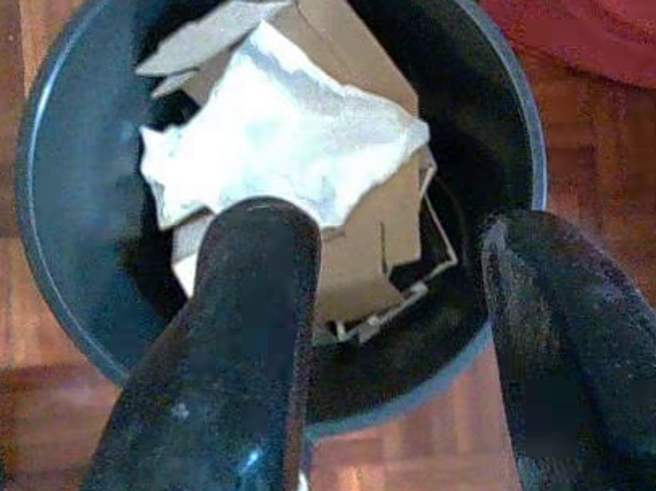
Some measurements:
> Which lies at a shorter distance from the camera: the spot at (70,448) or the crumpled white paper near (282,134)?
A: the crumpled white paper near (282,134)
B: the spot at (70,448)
A: the crumpled white paper near (282,134)
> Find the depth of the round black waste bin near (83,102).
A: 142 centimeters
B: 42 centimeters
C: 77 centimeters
B: 42 centimeters
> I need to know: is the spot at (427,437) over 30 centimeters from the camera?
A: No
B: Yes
B: Yes
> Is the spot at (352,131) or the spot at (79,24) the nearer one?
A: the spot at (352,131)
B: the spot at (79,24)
B: the spot at (79,24)
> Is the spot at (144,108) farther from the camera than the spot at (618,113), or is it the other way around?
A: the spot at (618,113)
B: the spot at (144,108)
A: the spot at (618,113)
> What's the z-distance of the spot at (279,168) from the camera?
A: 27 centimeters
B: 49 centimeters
B: 49 centimeters
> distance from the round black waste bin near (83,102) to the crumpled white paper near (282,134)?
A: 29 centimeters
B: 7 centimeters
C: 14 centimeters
C: 14 centimeters
